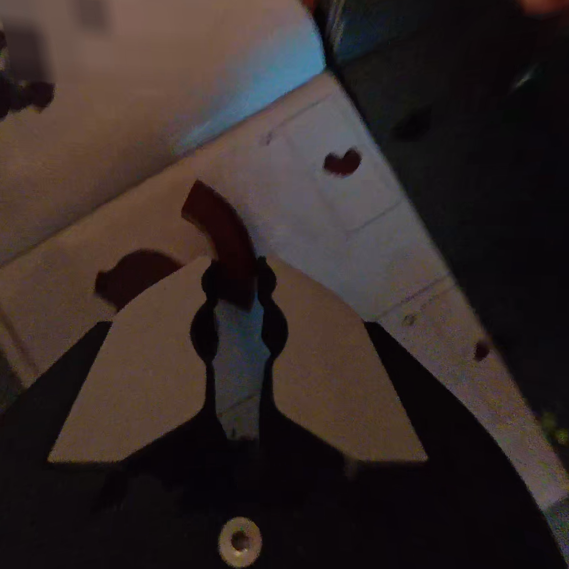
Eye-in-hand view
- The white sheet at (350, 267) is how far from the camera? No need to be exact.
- Roughly 0.16 meters.
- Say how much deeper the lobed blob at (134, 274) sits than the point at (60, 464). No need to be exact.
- Roughly 0.09 meters.
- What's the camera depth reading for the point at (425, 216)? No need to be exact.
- Roughly 0.15 meters.
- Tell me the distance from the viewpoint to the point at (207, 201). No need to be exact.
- Roughly 0.14 meters.
